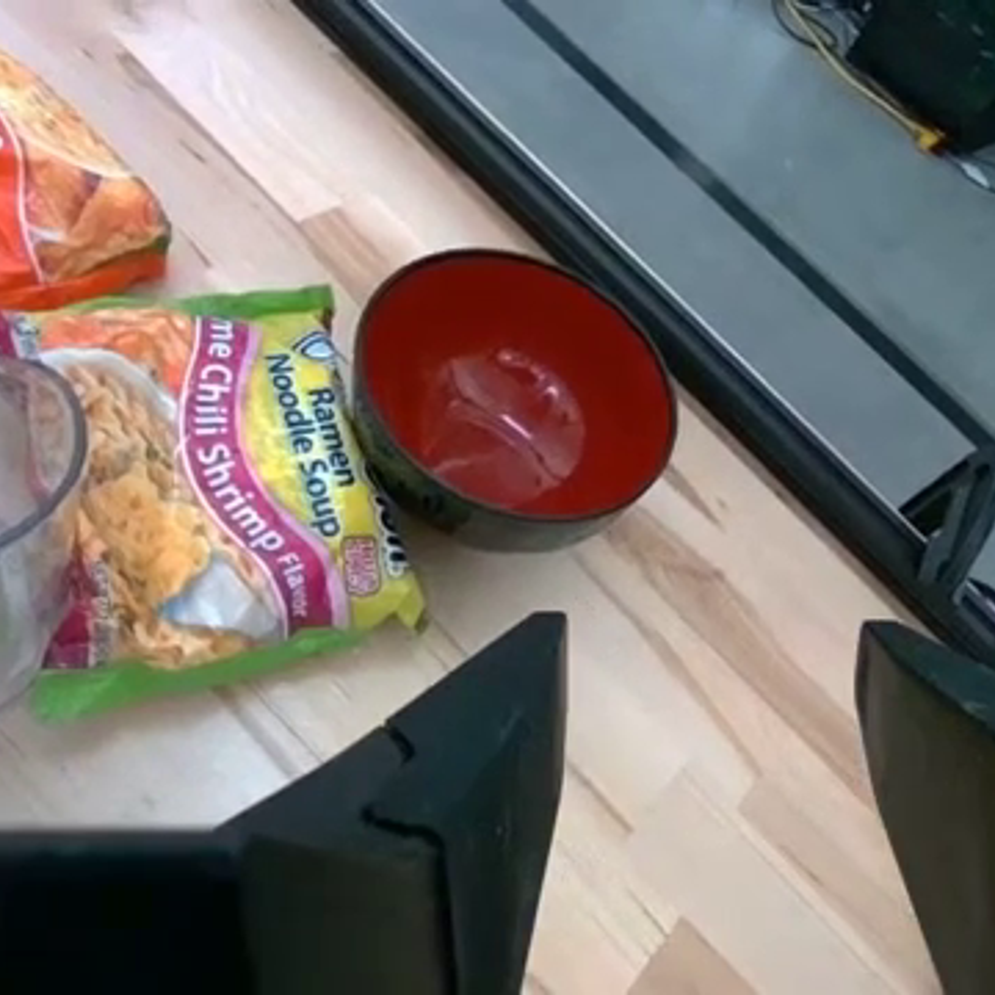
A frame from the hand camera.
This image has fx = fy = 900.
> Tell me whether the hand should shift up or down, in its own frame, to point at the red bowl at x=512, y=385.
down
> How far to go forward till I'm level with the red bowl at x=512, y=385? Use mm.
approx. 240 mm
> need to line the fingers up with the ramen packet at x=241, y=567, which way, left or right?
left
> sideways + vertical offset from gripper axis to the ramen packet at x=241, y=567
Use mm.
left: 128 mm; down: 57 mm
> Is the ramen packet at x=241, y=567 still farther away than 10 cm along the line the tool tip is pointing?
yes
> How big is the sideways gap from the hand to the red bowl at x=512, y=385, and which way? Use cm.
left: 5.7 cm
